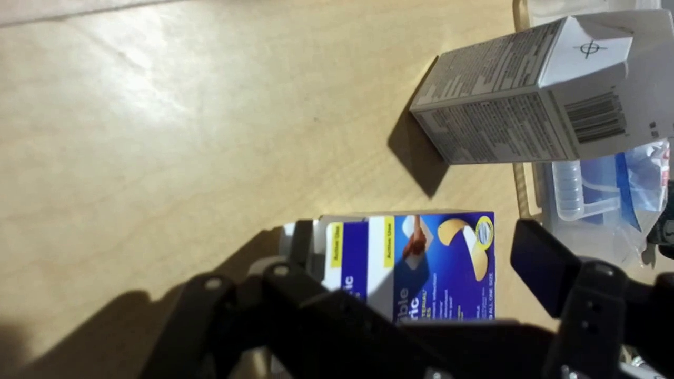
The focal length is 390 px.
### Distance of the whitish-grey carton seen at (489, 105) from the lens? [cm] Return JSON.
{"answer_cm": 19}

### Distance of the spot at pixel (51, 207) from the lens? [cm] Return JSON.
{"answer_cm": 12}

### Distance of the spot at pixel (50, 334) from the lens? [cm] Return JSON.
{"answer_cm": 12}

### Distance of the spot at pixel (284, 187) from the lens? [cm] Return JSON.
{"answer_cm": 17}

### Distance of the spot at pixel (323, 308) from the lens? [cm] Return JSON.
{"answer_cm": 9}

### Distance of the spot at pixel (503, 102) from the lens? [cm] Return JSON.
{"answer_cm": 18}

